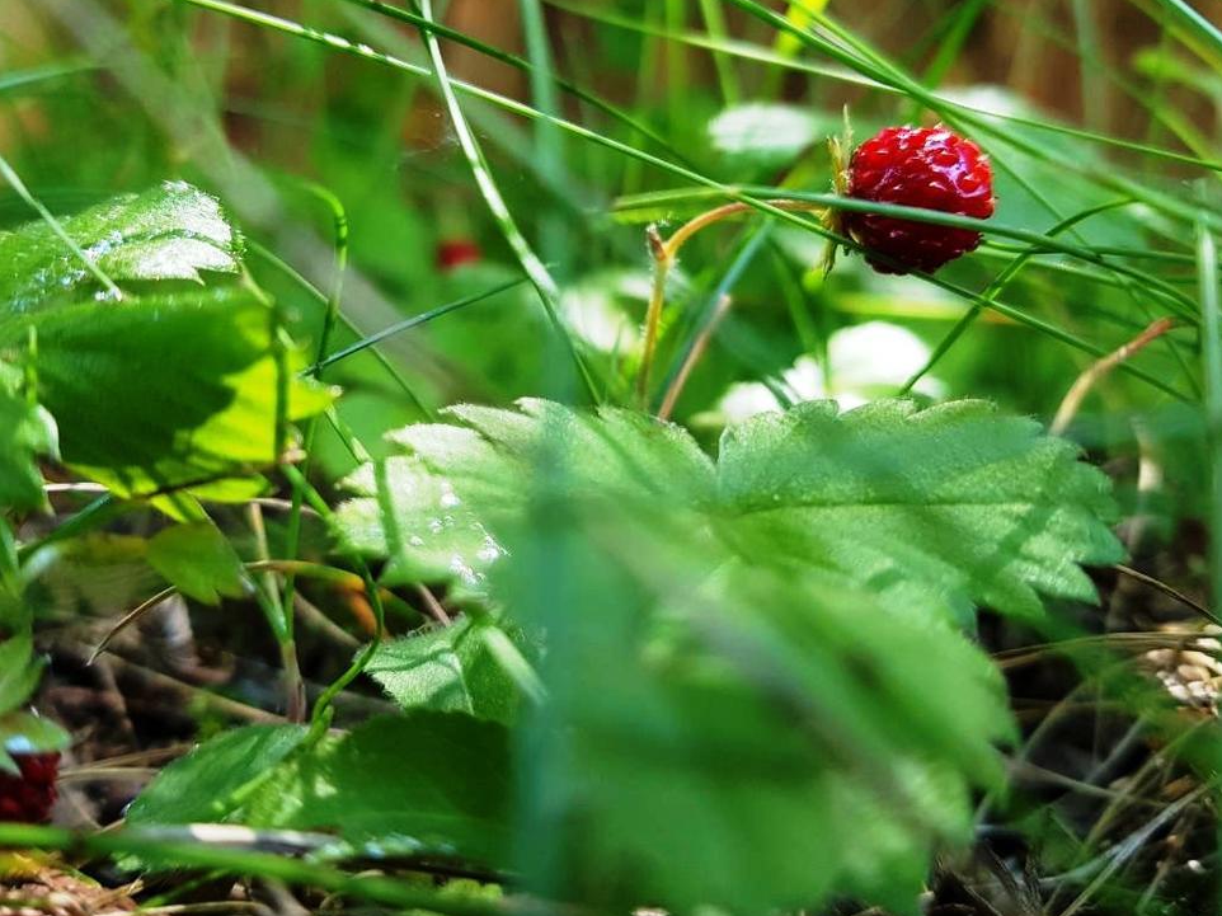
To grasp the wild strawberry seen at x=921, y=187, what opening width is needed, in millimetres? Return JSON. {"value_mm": 12}
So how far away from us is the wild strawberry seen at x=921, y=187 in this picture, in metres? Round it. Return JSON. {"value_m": 0.17}
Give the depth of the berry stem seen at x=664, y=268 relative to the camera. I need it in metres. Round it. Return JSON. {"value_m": 0.17}
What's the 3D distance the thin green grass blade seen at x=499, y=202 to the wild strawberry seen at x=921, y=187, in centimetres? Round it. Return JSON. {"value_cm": 3}
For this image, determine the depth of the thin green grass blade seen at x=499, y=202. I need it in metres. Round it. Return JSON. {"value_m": 0.16}
